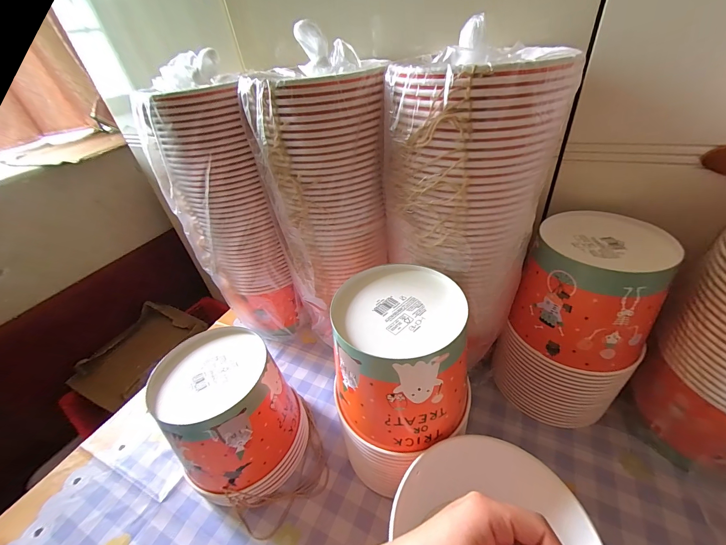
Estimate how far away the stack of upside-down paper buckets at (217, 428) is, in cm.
39.7
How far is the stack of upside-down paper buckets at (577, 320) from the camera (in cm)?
40.5
